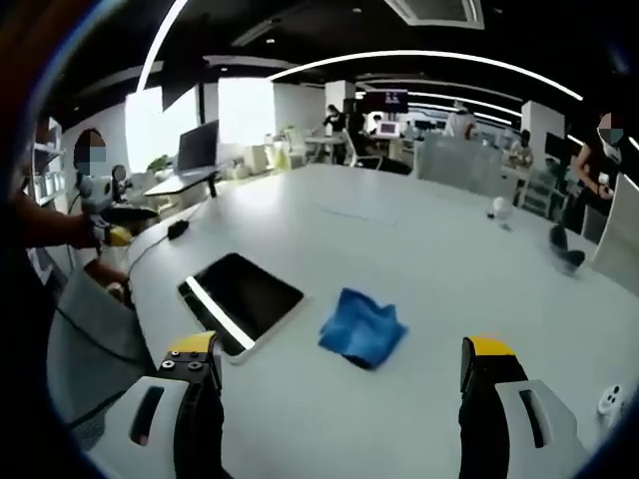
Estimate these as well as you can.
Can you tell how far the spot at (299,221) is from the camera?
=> 57.8 centimetres
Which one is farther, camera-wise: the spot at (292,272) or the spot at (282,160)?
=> the spot at (282,160)
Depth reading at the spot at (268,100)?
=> 463.9 centimetres
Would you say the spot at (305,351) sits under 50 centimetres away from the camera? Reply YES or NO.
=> YES
